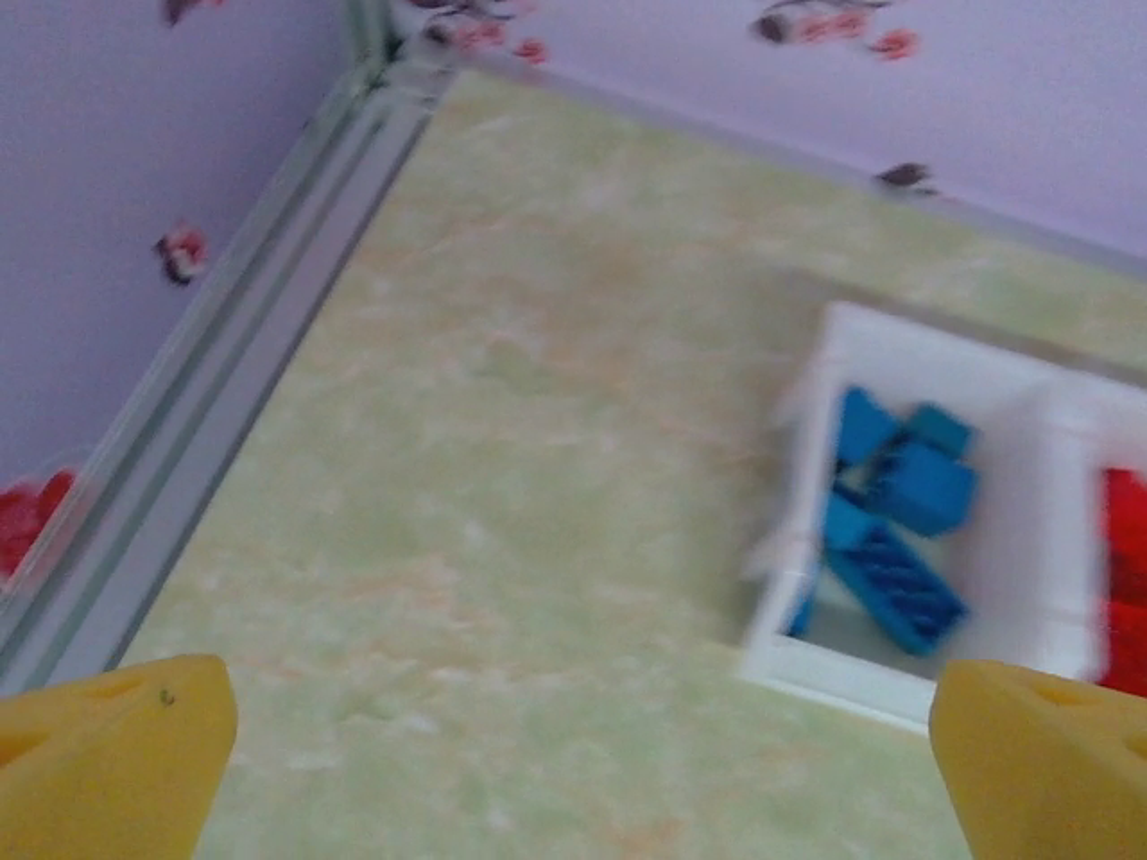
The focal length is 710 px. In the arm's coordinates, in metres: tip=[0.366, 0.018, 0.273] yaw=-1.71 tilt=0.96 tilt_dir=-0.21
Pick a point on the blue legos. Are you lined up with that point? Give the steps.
Blue legos: at (900, 515)
Spot straight below the gripper: (524, 731)
Offset right in the picture ≈ 0.191 m
Offset up in the picture ≈ 0.108 m
Picture right, in the arm's axes = (cos(yaw), sin(yaw)) = (cos(-1.71), sin(-1.71)) = (-0.139, -0.990)
Picture up, in the arm's axes = (-sin(yaw), cos(yaw)) = (0.990, -0.139)
Move = offset right × picture right + offset up × picture up = 0.191 × (-0.139, -0.990) + 0.108 × (0.990, -0.139) = (0.080, -0.204) m
Target = tip + move = (0.366, 0.018) + (0.080, -0.204) = (0.446, -0.186) m
Length of the move = √(0.080² + (-0.204)²) = 0.219 m
Lined up (within 0.02 m)? 0.219 ≥ 0.02, so no
